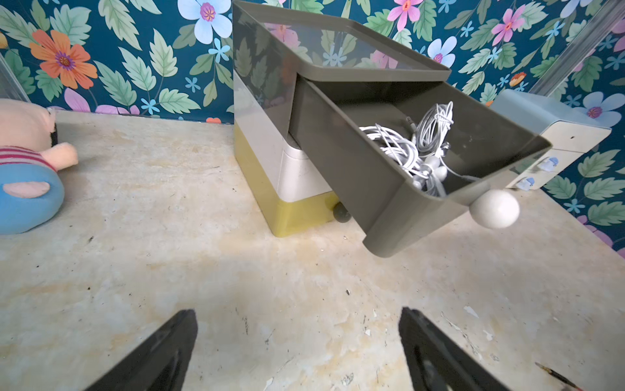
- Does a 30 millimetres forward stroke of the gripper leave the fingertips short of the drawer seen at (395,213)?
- yep
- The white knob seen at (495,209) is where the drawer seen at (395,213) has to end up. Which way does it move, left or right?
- right
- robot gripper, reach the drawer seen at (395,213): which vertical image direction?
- up
